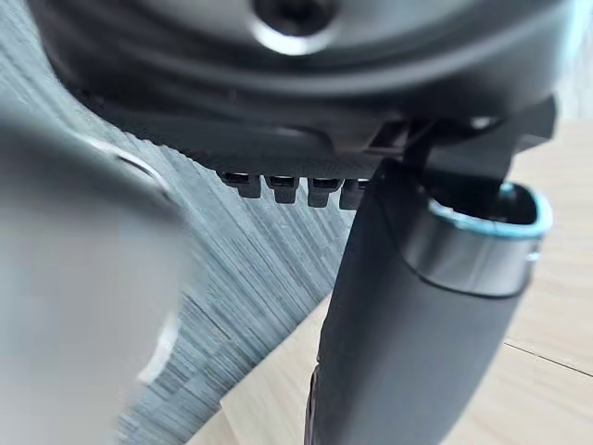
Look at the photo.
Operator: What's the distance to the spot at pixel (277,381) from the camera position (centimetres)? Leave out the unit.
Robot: 65.3
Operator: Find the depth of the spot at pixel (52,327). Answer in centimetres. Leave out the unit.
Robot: 9.7
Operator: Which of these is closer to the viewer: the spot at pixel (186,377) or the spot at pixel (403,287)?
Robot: spot at pixel (403,287)
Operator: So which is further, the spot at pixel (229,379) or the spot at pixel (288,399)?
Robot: spot at pixel (229,379)
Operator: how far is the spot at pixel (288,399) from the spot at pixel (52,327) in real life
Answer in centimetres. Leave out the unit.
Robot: 60.2
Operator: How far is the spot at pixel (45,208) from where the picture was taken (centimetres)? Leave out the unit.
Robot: 10.5
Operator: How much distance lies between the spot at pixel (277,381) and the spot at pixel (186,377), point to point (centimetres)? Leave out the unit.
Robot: 21.0
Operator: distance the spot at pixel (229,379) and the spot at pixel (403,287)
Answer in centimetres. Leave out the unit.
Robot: 77.2
